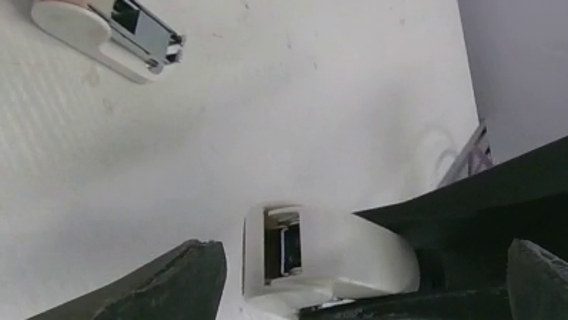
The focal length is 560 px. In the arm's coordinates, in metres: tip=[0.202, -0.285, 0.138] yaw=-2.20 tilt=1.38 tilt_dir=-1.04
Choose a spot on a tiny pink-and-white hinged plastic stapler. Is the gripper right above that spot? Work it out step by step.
Tiny pink-and-white hinged plastic stapler: at (82, 7)
Going straight down, the gripper lands at: (309, 252)
Offset right in the image ≈ -0.025 m
Offset up in the image ≈ 0.083 m
Image right, in the arm's axes = (cos(yaw), sin(yaw)) = (cos(-2.20), sin(-2.20)) = (-0.589, -0.808)
Image up, in the arm's axes = (-sin(yaw), cos(yaw)) = (0.808, -0.589)
Move = offset right * image right + offset up * image up = -0.025 * (-0.589, -0.808) + 0.083 * (0.808, -0.589) = (0.082, -0.029) m
New position = tip + move = (0.202, -0.285) + (0.082, -0.029) = (0.284, -0.314) m
Distance to move = sqrt(0.082^2 + (-0.029)^2) = 0.087 m
Lined up (within 0.02 m)? 0.087 >= 0.02, so no
